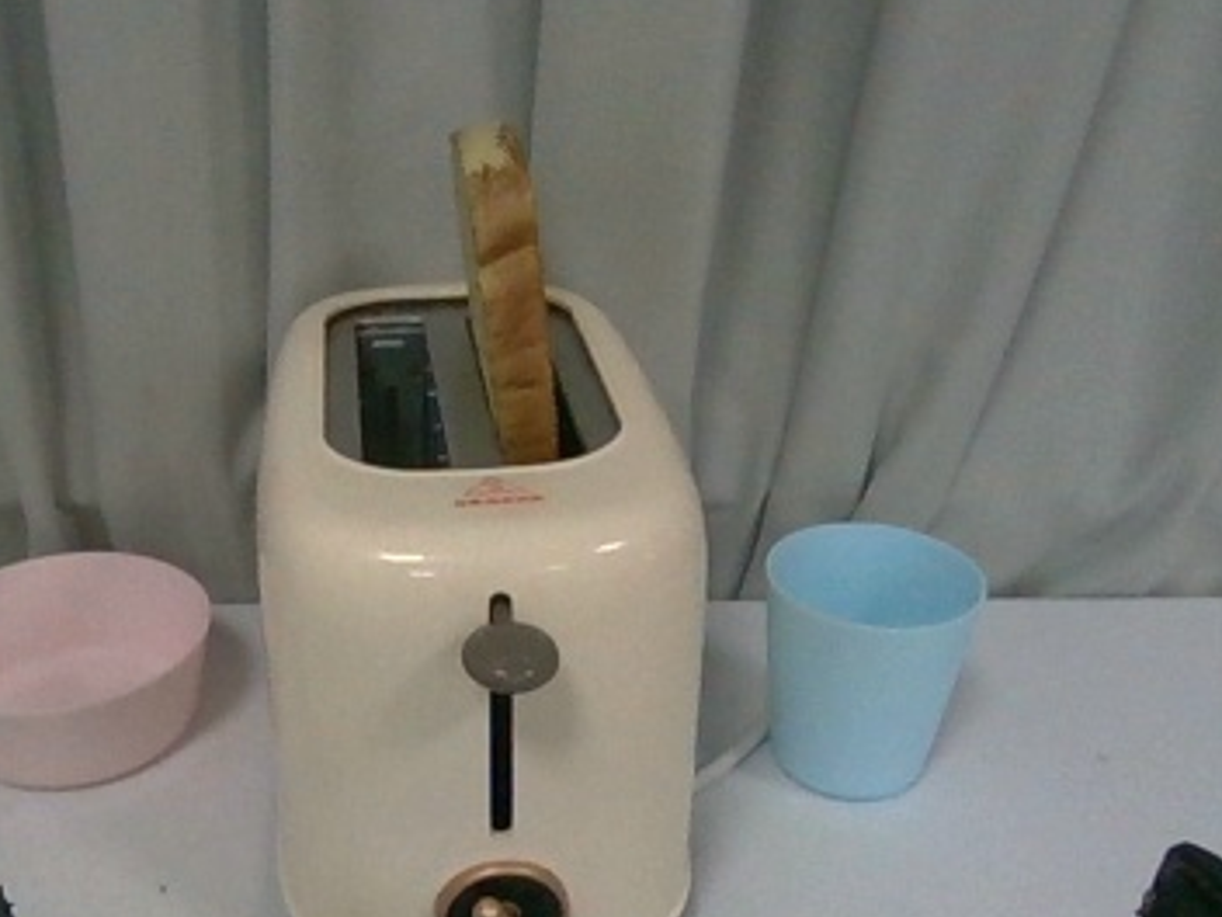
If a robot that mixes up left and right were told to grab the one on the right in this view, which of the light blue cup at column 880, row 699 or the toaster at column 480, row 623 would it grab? the toaster
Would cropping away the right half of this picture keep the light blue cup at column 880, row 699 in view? no
